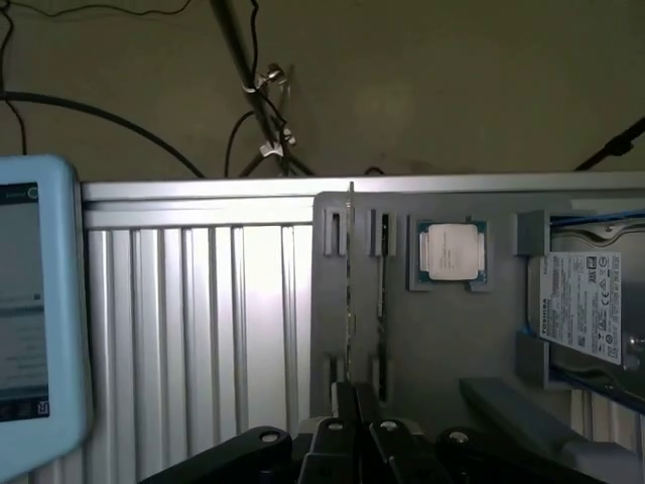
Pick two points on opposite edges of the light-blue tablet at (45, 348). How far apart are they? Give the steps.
Actual span ≈ 21.1 cm
Edges: (45, 155), (45, 462)
Span in the image = 462 - 155 = 307 px
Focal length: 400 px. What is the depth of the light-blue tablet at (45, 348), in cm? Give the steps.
Distance from the camera = focal length × actual span / span in the image = 400 × 21.1 / 307 = 27.5 cm
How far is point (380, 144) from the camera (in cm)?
117.9
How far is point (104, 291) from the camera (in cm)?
30.8
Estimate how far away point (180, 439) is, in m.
0.308
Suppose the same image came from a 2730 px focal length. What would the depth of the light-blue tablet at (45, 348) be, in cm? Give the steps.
Distance from the camera = focal length × actual span / span in the image = 2730 × 21.1 / 307 = 187.6 cm
